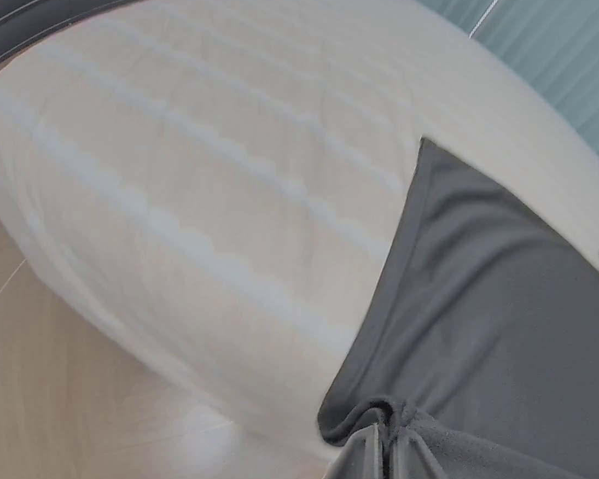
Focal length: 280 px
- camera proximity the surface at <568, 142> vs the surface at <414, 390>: surface at <414, 390>
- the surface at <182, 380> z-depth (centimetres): 28
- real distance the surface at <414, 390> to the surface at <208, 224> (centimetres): 17
